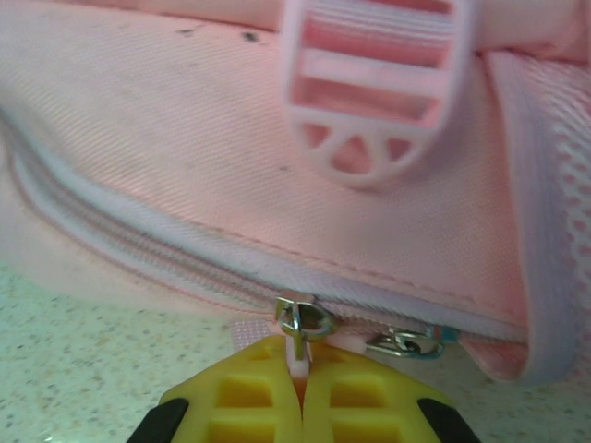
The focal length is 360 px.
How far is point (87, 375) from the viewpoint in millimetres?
178

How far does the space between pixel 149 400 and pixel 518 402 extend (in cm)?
16.8

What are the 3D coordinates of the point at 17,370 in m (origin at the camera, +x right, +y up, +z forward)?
(-0.142, -0.074, 0.182)

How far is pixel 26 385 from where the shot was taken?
178 millimetres

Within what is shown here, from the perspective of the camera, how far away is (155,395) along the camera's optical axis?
6.73 inches

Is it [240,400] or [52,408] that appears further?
[52,408]

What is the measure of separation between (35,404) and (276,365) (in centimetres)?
16.6

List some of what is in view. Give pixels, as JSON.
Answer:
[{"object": "metal zipper slider", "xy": [303, 318]}]

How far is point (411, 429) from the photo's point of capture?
0.055 meters

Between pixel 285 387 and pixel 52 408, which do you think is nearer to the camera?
pixel 285 387

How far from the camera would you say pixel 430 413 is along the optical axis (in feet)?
0.190

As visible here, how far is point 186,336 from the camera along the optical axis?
184mm

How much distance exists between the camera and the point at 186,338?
0.602ft

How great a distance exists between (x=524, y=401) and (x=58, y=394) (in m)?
0.217

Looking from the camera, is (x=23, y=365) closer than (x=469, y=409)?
No

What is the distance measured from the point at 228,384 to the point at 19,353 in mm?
179

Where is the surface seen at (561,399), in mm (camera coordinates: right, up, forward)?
(116, -76, 156)

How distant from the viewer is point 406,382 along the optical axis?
68mm
